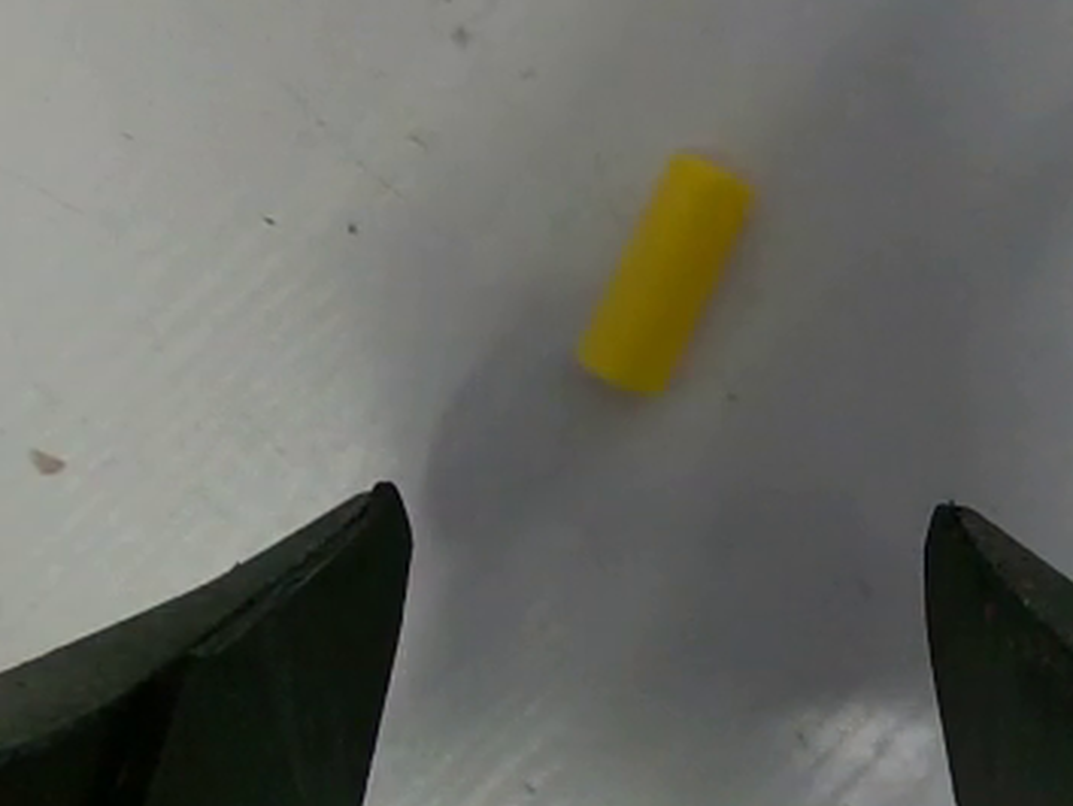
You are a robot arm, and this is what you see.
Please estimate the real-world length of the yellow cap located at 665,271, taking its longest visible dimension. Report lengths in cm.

Probably 3.3 cm.

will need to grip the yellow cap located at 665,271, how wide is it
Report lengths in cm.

About 1.3 cm, judging by the image.

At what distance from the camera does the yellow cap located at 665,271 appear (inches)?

Approximately 6.2 in.

